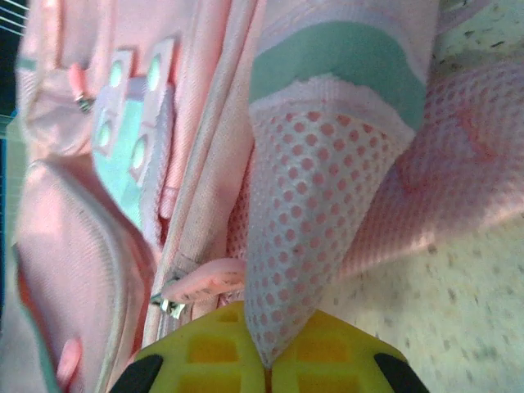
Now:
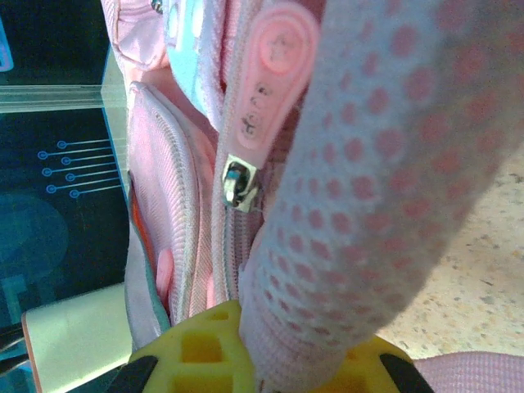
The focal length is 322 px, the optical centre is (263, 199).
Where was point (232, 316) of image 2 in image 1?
on the gripper
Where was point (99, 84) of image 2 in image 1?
[6, 114]
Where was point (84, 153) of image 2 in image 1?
out of view
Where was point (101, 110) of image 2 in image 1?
[3, 141]
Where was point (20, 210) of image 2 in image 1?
out of view
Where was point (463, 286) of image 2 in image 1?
out of view
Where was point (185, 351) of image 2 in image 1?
on the gripper
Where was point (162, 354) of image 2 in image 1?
on the gripper
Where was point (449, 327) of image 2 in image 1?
out of view
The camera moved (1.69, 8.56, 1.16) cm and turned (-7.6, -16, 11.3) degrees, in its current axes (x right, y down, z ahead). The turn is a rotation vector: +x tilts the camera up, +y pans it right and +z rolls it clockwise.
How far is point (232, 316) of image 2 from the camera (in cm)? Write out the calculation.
Match in image 1: it moves with the camera, so can't triangulate
Depth by eye ~ 7.3 cm
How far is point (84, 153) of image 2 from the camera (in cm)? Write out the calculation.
Match in image 1: out of view, so can't triangulate
Depth by eye ~ 70.8 cm
